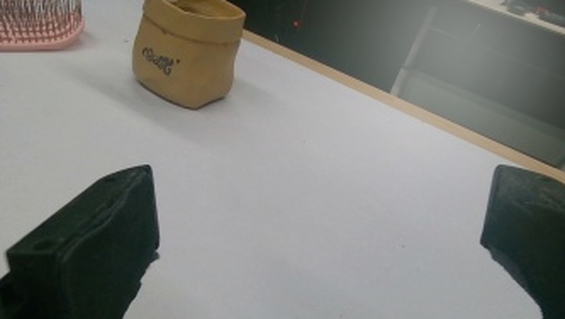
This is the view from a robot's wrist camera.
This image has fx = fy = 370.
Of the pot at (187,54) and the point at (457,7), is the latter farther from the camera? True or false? true
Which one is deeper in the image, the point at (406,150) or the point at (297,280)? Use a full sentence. Seen from the camera, of the point at (297,280) and the point at (406,150) the further one is the point at (406,150).
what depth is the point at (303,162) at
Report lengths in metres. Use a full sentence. The distance between the lens and the point at (303,162) is 0.283 meters.
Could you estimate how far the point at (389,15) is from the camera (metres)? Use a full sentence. The camera is separated from the point at (389,15) by 1.614 meters.
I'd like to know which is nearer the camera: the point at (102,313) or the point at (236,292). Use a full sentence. When the point at (102,313) and the point at (236,292) are compared by distance to the camera, the closer is the point at (102,313).
